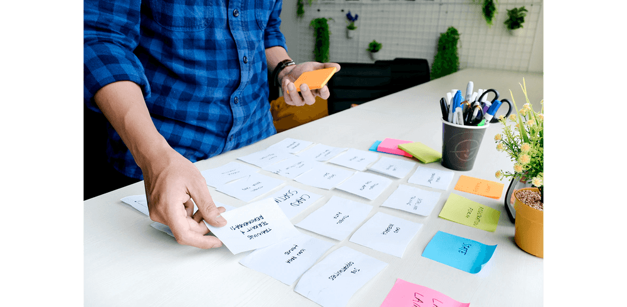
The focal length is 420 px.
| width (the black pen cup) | 8.9 centimeters |
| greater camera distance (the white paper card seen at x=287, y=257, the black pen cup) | The black pen cup |
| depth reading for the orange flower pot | 54.9 centimeters |
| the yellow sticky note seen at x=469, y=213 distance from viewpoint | 66.1 centimeters |
